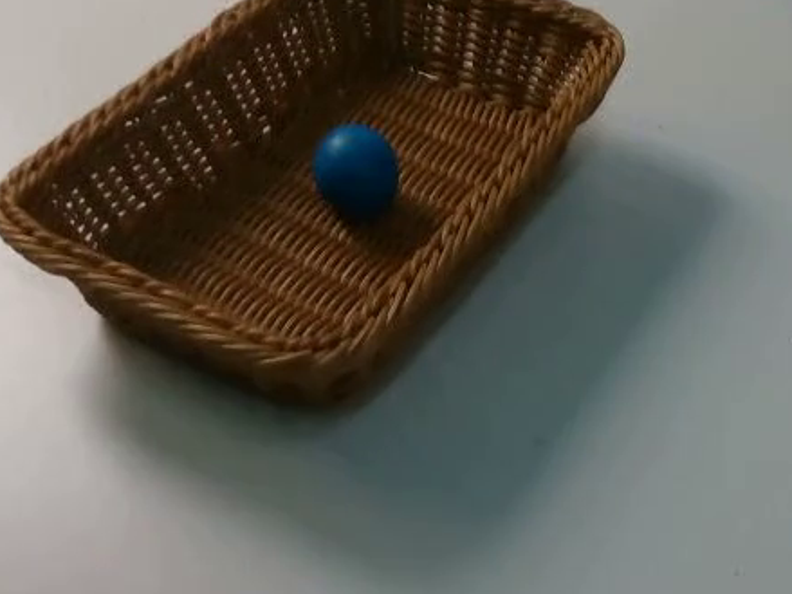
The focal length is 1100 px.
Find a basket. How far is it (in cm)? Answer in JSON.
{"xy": [159, 302], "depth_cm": 45.3}
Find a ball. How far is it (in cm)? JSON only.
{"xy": [358, 170], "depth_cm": 54.4}
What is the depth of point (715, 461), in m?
0.492
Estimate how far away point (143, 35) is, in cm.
68.9
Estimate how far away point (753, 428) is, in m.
0.505
